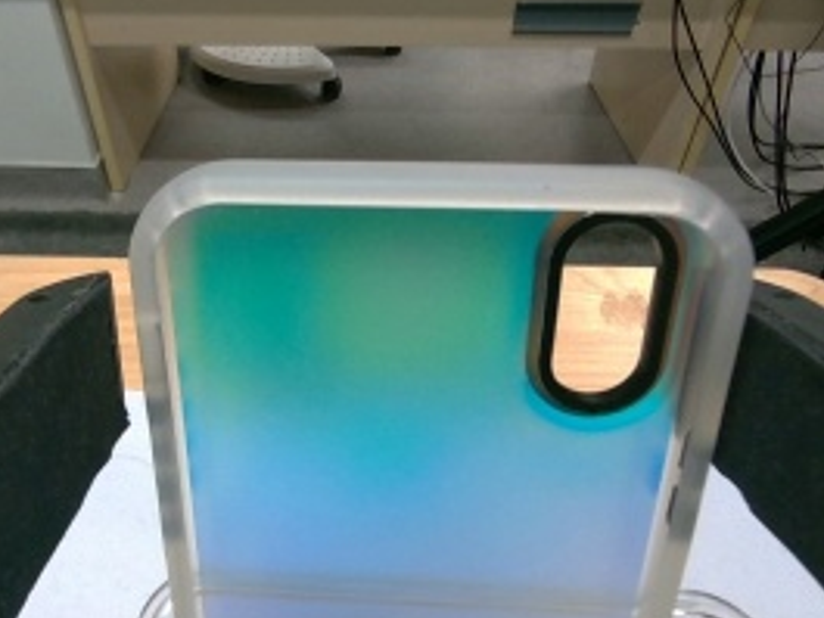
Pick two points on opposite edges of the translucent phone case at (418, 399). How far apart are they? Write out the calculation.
True span ~ 6.4 cm
Opposite edges: (147, 399), (722, 399)
Span in the image = 722 - 147 = 575 px
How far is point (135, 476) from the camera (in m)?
0.211
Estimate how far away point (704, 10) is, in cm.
116.4
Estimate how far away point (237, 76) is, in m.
1.744
